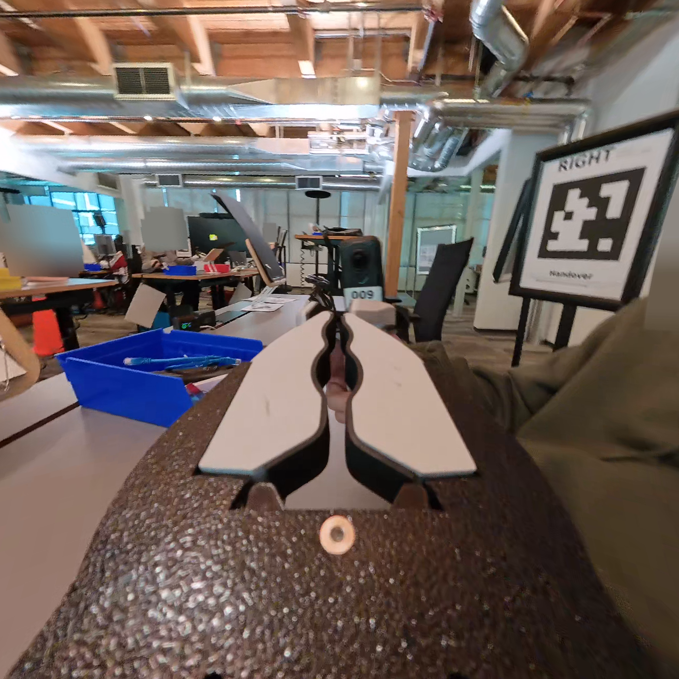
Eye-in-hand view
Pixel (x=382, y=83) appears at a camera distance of 3.20 m.
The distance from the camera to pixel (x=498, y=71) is 2.72 m.
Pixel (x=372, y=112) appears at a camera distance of 3.27 m.
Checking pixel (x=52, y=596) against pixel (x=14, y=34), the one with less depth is pixel (x=52, y=596).
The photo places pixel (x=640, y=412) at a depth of 0.28 m.
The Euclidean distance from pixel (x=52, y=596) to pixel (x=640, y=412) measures 0.55 m.
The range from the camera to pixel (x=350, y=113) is 3.30 m.
